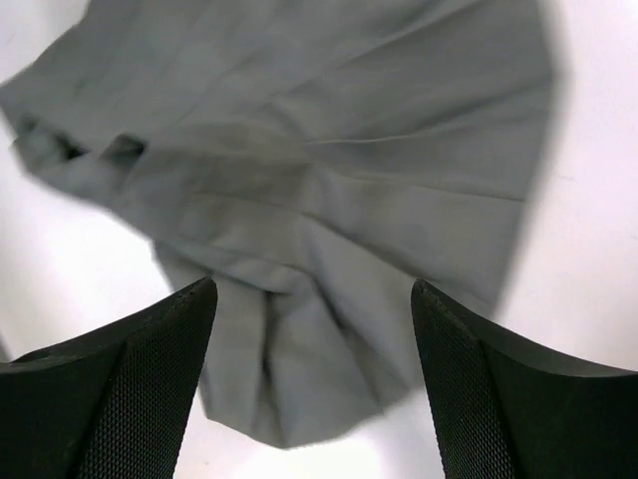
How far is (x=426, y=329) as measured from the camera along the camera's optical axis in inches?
4.89

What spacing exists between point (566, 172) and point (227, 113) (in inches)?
11.05

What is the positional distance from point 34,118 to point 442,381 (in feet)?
1.33

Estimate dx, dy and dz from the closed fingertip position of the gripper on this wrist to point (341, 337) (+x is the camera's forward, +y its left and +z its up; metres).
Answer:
(0.138, -0.016, -0.055)

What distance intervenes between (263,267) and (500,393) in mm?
247

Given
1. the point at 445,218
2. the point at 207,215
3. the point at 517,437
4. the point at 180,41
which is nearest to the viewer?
the point at 517,437

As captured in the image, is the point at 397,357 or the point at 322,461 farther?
the point at 322,461

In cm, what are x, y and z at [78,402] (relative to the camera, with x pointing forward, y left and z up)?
(6.8, 4.4, -2.9)

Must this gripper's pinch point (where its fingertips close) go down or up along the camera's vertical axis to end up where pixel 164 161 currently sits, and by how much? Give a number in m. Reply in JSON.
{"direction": "up", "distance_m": 0.064}

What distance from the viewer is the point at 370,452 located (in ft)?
1.09

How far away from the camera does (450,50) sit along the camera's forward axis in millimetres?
296

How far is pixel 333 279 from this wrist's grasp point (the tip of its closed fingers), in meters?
0.15

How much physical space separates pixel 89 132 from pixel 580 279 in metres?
0.43

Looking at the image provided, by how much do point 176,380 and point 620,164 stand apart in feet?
1.15

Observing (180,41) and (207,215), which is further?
(180,41)

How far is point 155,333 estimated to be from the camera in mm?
97

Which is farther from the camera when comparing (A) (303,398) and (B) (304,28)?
(B) (304,28)

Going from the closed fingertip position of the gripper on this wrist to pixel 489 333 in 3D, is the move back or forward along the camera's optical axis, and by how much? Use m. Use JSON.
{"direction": "back", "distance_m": 0.058}

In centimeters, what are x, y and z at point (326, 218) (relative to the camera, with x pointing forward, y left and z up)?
(30.5, 0.1, 1.5)

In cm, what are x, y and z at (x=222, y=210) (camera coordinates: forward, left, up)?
(27.3, 7.3, 1.9)

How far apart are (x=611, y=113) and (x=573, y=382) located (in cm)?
34.2

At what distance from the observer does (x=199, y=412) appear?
1.159 ft

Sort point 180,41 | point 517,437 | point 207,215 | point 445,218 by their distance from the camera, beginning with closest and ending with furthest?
1. point 517,437
2. point 207,215
3. point 445,218
4. point 180,41

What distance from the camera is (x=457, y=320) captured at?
10.0cm

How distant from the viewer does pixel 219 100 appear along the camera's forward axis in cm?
32.7

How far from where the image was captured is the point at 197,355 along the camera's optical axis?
0.421ft

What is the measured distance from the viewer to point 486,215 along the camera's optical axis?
0.29 meters
